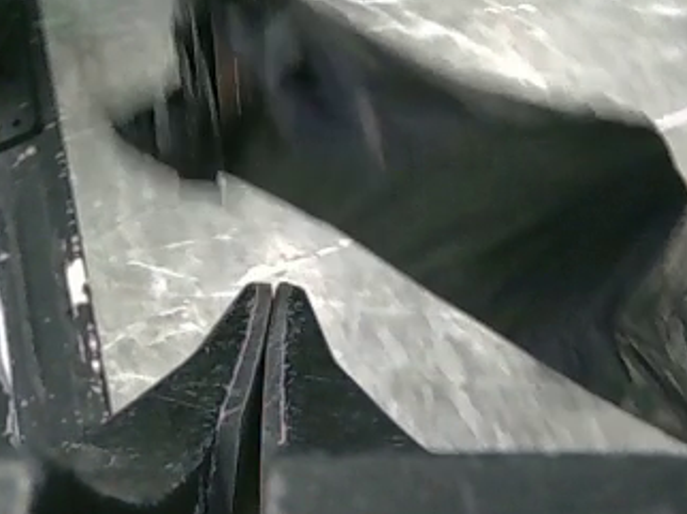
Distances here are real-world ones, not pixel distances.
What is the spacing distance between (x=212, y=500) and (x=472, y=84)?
48.9cm

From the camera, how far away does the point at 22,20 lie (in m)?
0.61

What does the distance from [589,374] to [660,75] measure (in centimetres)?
17.4

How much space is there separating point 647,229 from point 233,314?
0.38 m

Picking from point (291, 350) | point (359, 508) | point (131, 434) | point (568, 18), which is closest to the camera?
point (359, 508)

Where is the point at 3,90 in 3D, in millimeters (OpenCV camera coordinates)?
(-248, -121, 593)

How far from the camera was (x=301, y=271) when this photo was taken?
506 mm

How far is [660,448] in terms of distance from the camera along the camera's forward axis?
1.425 ft

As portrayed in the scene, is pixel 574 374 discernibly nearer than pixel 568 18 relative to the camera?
Yes

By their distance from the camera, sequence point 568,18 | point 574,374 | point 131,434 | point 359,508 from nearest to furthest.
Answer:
1. point 359,508
2. point 131,434
3. point 574,374
4. point 568,18

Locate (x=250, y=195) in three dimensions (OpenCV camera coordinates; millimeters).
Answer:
(-59, -40, 529)

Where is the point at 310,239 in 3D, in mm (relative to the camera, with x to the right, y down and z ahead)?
(-21, -11, 510)

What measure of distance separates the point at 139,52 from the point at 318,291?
0.729 feet

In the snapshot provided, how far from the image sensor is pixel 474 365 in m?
0.47

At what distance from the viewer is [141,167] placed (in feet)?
1.82

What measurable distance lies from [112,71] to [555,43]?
0.30 meters

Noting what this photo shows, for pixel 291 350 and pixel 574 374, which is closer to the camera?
pixel 291 350

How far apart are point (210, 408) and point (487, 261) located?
40.4 cm

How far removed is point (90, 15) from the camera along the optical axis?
23.56 inches

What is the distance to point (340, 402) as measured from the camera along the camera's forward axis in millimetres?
93

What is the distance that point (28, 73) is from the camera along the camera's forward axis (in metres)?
0.59

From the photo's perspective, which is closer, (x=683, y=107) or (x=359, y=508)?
(x=359, y=508)

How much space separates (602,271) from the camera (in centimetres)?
46.1
